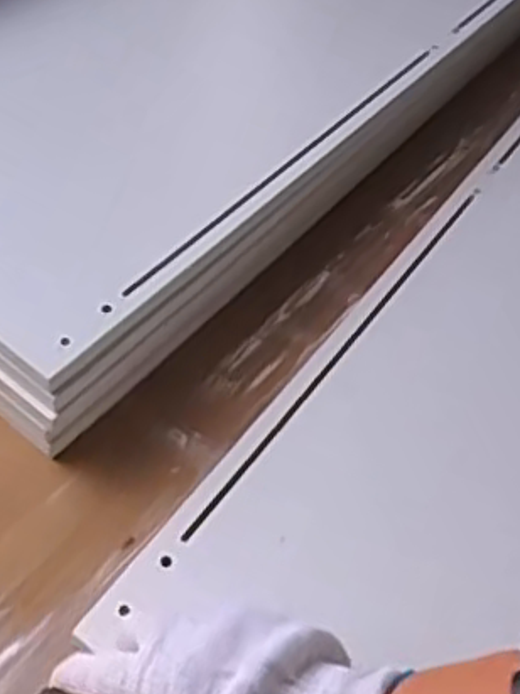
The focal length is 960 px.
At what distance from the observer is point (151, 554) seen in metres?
0.506

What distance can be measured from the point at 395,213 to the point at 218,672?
0.396 metres

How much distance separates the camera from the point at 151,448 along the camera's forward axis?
56.5 cm

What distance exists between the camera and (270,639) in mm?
414

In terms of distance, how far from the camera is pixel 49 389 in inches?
20.06

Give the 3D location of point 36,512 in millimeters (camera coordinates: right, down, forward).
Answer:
(-121, 87, 528)

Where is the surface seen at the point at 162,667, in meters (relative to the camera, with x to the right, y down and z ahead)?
(-0.040, 0.126, 0.407)

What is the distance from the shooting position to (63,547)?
516mm

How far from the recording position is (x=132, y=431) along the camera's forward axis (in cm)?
57.1

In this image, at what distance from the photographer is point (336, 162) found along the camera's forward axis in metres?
0.686

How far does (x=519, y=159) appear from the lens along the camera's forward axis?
0.763m

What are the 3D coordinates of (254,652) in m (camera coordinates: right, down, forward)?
(-0.004, 0.118, 0.407)

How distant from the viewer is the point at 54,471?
1.785ft
